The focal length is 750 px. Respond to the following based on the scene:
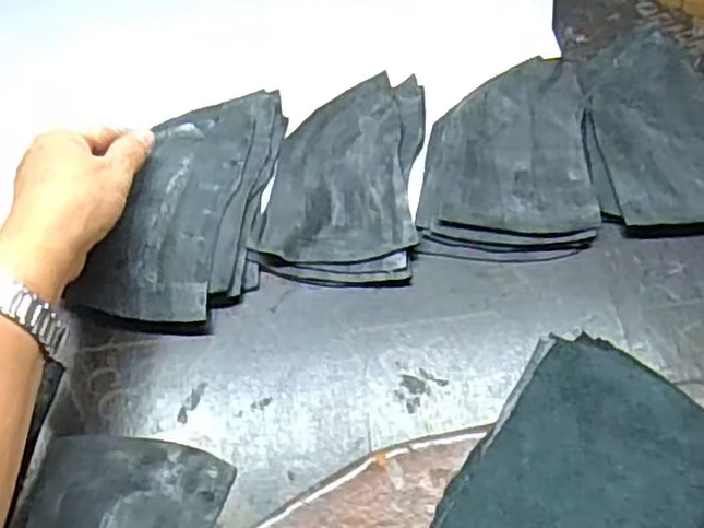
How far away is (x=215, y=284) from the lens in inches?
17.43

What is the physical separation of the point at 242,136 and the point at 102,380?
0.608 feet

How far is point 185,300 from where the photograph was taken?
0.438m

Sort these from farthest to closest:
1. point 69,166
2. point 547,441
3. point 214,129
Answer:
point 214,129, point 69,166, point 547,441

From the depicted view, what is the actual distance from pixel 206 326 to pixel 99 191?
0.322 ft

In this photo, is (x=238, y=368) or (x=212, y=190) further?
(x=212, y=190)

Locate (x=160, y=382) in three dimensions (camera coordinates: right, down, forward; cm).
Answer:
(-10.7, 6.6, 42.3)

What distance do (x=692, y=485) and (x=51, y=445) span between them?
318 mm

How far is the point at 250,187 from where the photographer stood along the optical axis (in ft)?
1.601

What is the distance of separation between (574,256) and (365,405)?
15.6 cm

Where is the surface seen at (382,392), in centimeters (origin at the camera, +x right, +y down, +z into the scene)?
(1.7, 7.0, 41.1)

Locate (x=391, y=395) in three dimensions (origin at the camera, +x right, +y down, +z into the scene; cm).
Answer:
(2.1, 7.1, 41.0)

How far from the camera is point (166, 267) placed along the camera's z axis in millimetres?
450

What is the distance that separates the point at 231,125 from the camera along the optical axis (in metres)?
0.508

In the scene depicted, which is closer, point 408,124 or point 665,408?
point 665,408

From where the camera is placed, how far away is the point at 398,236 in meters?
0.458

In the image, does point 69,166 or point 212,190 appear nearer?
point 69,166

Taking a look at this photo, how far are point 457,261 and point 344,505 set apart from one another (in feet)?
0.545

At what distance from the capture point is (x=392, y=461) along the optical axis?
0.368 metres

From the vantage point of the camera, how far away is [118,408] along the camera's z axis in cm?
41.5

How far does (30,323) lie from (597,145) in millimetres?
354

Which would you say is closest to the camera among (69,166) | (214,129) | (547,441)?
(547,441)

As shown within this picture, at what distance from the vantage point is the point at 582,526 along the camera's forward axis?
311 mm
